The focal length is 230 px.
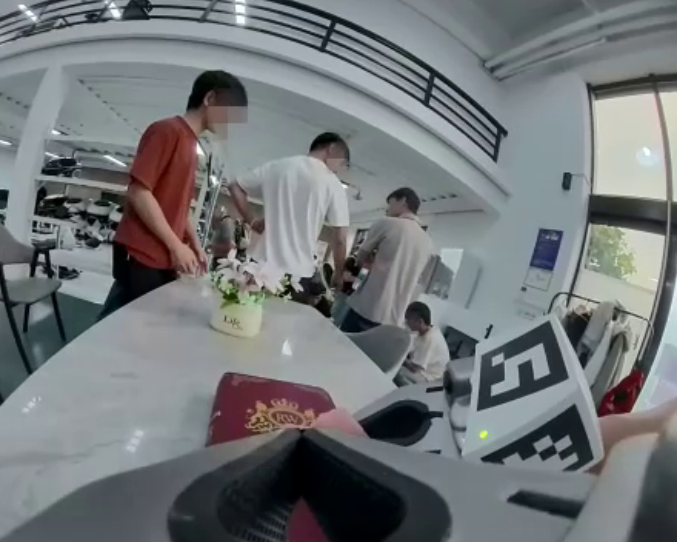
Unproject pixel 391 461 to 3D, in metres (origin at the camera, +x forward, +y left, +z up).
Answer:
(0.064, -0.021, -0.064)

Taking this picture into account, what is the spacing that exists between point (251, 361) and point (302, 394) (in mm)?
174

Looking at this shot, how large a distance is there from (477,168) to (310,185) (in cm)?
259.5

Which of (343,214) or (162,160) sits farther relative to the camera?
(343,214)

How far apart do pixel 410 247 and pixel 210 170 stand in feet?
5.79

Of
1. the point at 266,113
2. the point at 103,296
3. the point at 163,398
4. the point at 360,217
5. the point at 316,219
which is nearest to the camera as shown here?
the point at 163,398

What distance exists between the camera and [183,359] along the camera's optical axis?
1.057 ft

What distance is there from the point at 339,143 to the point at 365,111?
3.916 ft

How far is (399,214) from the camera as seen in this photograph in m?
1.50

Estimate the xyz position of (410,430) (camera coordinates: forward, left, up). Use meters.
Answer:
(0.172, -0.067, -0.134)

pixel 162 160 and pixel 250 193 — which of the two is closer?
pixel 162 160

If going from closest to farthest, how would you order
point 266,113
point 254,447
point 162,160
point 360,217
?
point 254,447 → point 162,160 → point 266,113 → point 360,217

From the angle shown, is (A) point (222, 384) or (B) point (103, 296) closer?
(A) point (222, 384)

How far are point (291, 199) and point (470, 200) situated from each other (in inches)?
116.48

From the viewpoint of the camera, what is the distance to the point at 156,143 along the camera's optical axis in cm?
66.4

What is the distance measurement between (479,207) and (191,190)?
3422 mm

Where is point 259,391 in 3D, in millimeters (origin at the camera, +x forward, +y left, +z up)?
(257, 98, -153)

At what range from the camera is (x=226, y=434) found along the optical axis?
0.17 meters

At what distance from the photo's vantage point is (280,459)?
71 millimetres

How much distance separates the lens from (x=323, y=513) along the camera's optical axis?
0.07 meters

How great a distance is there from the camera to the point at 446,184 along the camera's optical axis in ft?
9.89

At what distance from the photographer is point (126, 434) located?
14.1 centimetres

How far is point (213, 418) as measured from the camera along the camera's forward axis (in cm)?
19.2
